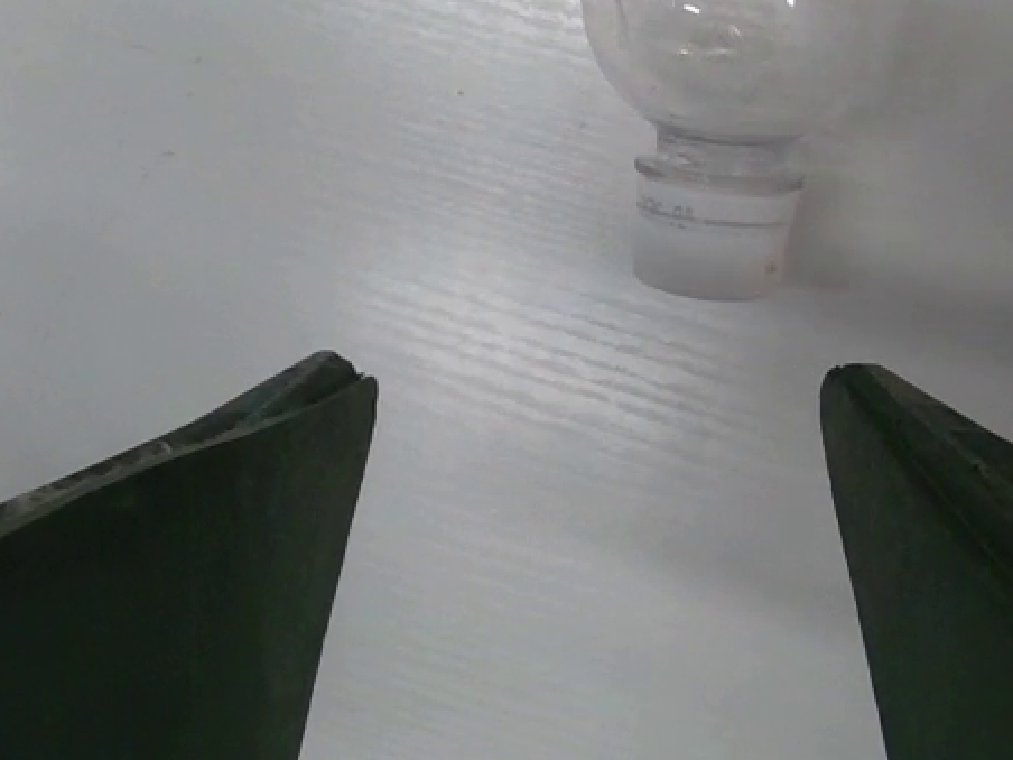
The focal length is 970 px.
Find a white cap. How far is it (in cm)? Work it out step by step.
Location: (711, 229)
Endpoints: (634, 231), (786, 245)
Size in pixels = sqrt((786 - 634)**2 + (245 - 231)**2) = 153 px
Actual size ~ 2.9 cm
Distance from the camera = focal length * actual size / size in pixels = 970 * 2.9 / 153 = 18.4 cm
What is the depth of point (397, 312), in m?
0.243
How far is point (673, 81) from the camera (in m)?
0.184
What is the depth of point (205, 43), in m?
0.239
